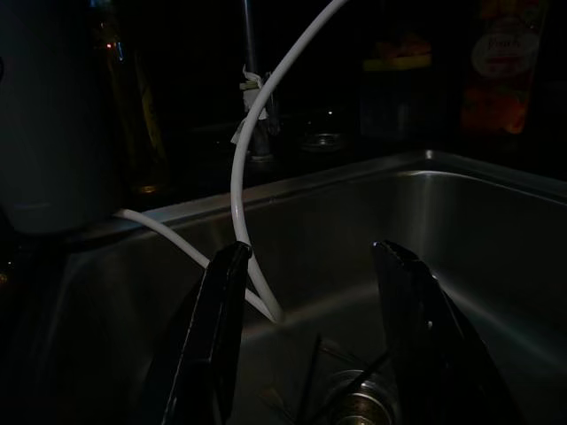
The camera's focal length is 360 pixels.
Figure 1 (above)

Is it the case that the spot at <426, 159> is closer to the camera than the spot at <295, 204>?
no

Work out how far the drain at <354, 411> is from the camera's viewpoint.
398 millimeters

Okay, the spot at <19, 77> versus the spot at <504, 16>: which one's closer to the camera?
the spot at <19, 77>

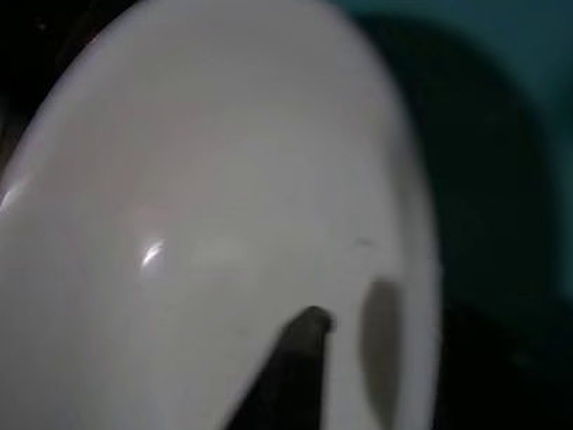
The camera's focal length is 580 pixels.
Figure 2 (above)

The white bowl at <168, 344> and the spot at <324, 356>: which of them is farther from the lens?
the white bowl at <168, 344>

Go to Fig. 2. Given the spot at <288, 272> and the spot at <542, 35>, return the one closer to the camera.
the spot at <542, 35>

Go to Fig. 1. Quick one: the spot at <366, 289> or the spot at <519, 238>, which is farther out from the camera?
the spot at <366, 289>

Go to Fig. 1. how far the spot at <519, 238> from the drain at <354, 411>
280 millimeters

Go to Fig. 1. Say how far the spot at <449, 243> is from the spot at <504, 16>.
307 millimeters

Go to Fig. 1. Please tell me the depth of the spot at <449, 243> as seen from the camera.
516 millimeters

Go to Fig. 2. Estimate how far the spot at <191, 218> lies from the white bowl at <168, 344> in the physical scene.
38 millimeters

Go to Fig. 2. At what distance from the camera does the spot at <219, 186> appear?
156 millimeters

